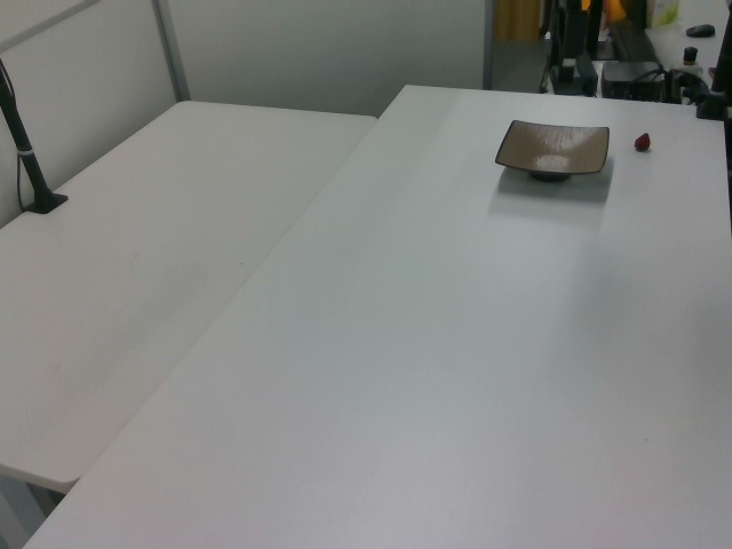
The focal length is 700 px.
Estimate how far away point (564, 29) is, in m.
1.013
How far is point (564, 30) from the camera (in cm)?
101.5
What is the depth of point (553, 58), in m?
1.106
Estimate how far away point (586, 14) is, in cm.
96.3
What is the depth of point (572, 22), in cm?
96.8
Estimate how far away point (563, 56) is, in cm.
101.7
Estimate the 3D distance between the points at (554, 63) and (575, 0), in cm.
13.7
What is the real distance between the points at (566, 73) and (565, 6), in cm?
9.3
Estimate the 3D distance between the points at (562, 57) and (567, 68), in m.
0.017
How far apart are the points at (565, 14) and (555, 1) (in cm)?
8.9
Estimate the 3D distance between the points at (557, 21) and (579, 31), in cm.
5.6
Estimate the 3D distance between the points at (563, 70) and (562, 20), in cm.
7.1
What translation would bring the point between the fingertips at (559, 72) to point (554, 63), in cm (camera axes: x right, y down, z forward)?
0.1, -2.5, 3.6
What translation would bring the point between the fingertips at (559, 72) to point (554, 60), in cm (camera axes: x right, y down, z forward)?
0.0, -3.0, 3.3
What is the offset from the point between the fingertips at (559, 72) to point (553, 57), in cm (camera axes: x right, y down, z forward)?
-0.2, -3.3, 3.1
